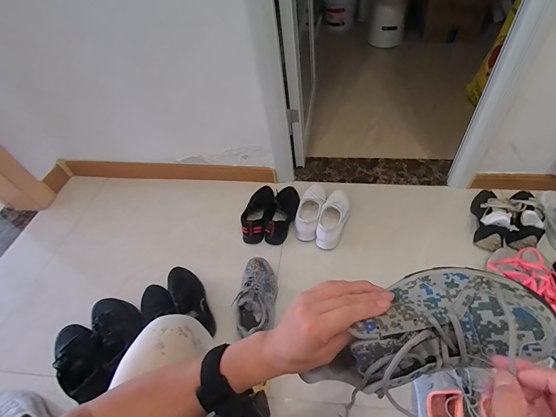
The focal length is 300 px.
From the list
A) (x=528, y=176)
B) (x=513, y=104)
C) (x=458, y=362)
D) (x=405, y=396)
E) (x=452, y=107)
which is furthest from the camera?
(x=452, y=107)

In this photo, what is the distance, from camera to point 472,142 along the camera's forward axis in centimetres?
97.8

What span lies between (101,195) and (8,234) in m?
0.339

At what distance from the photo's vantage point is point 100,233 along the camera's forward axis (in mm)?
1211

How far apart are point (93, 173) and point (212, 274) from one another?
816 millimetres

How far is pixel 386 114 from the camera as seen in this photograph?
1606 mm

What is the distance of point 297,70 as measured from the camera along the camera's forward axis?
102.6 cm

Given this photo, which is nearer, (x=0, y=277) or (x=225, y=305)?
(x=225, y=305)

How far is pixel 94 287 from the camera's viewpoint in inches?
42.46

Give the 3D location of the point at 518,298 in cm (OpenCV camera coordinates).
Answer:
(21.9, 8.2, 25.3)

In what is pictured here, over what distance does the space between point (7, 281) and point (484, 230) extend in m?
1.613

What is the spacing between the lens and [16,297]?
111.1cm

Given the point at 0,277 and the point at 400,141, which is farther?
the point at 400,141

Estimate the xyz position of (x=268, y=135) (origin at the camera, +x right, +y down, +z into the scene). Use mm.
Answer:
(-28, -273, 1160)

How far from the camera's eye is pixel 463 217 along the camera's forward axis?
1026 mm

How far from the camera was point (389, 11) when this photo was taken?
6.511 ft

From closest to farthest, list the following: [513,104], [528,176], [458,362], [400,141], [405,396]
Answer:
1. [458,362]
2. [405,396]
3. [513,104]
4. [528,176]
5. [400,141]

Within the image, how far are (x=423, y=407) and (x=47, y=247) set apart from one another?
1.313 m

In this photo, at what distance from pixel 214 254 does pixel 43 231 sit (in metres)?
0.678

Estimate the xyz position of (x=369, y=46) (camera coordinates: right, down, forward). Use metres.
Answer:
(0.679, -1.187, 2.194)

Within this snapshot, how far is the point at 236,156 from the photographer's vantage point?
1.254 m

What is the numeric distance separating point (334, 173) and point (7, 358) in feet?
4.010
